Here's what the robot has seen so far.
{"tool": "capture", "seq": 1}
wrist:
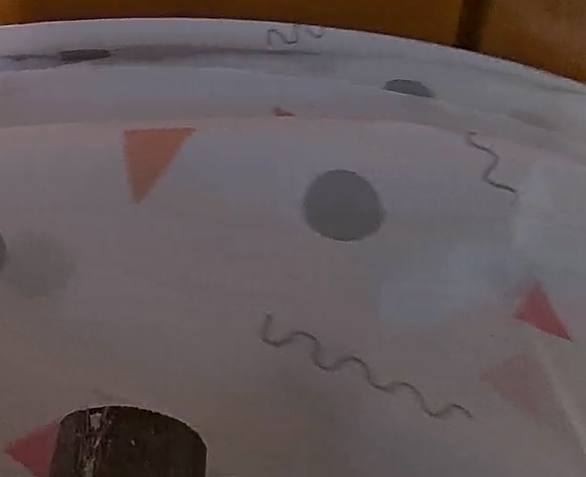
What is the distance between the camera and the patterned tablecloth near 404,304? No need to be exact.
It's roughly 186mm from the lens.
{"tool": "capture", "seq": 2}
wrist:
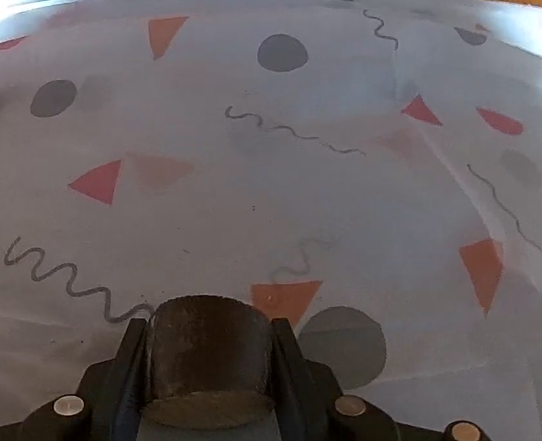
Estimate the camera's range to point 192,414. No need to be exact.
Estimated at 92mm.
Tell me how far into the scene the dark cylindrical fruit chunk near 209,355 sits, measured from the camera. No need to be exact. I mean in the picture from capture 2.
It's about 90mm away.
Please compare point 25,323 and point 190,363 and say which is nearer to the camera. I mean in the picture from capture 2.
Point 190,363 is nearer the lens.
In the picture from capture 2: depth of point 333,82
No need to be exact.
Its depth is about 215mm.
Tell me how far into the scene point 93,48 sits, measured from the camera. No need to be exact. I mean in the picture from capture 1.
Point 93,48 sits about 299mm away.
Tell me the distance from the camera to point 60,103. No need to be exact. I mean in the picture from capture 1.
256mm, roughly.
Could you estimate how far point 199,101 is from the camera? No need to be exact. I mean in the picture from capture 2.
That's 199mm.
